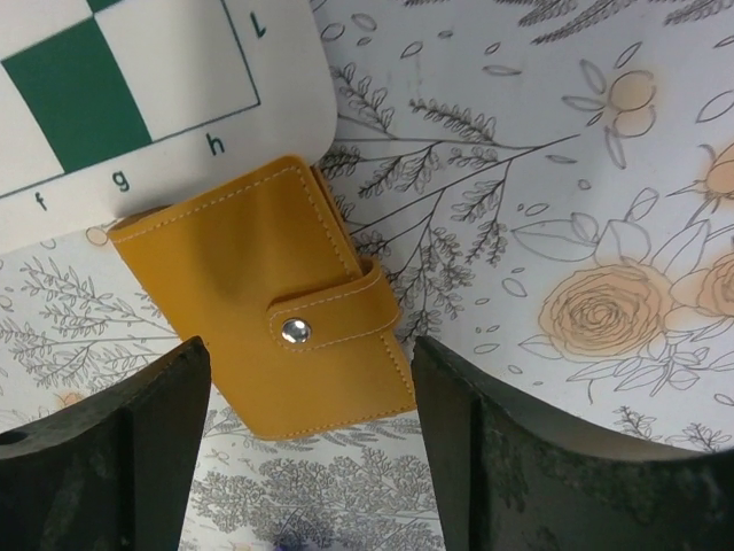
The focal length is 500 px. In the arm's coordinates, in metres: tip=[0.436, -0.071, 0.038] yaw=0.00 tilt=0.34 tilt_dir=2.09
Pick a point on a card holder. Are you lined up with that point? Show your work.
Card holder: pixel (259, 281)
Where the gripper would land: (317, 316)
Error right in the image ≈ -0.019 m
Error up in the image ≈ 0.010 m
Image right, in the arm's axes = (cos(yaw), sin(yaw)) = (cos(0.00), sin(0.00)) = (1.000, 0.000)
Image up, in the arm's axes = (-sin(yaw), cos(yaw)) = (0.000, 1.000)
Move = error right * image right + error up * image up = -0.019 * (1.000, 0.000) + 0.010 * (0.000, 1.000) = (-0.019, 0.010) m
New position = tip + move = (0.436, -0.071) + (-0.019, 0.010) = (0.417, -0.061) m
Length of the move = sqrt((-0.019)^2 + 0.010^2) = 0.021 m
Lined up (within 0.02 m)? 0.021 >= 0.02, so no
